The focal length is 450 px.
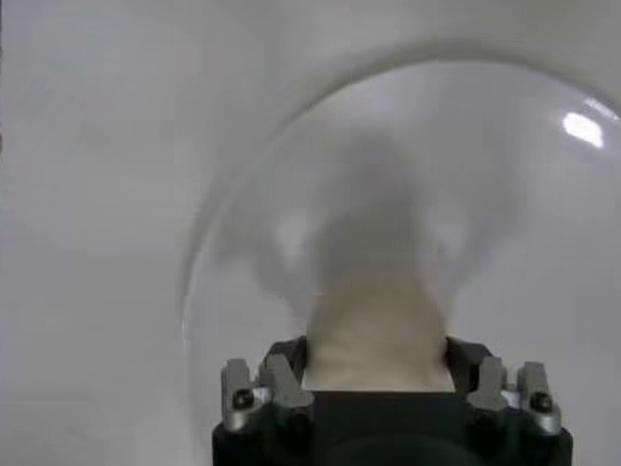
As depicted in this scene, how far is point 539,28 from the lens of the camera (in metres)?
0.267

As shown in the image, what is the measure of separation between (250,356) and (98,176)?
130 mm

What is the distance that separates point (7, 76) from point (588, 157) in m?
0.331

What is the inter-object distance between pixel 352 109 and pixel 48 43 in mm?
171

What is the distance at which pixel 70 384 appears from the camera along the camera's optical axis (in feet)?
0.848

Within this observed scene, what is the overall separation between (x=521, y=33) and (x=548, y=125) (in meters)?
0.064

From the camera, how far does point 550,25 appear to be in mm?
267

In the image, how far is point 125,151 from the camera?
0.261 m

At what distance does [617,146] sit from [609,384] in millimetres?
148

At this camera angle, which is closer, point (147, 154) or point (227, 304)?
point (227, 304)

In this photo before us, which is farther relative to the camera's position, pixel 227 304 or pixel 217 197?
pixel 217 197

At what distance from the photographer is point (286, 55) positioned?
10.39 inches

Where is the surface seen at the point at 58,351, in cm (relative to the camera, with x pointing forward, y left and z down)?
(25.9, 13.7, 6.5)

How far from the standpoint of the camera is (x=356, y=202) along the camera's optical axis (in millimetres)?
254

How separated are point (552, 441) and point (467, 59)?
0.217m

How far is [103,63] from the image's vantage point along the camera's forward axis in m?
0.262

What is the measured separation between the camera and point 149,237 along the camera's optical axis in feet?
0.856

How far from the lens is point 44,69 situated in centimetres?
26.1

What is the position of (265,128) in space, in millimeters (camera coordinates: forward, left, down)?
(263, 25, -60)

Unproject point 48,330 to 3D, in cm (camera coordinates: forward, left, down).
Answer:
(25.9, 14.2, 5.3)
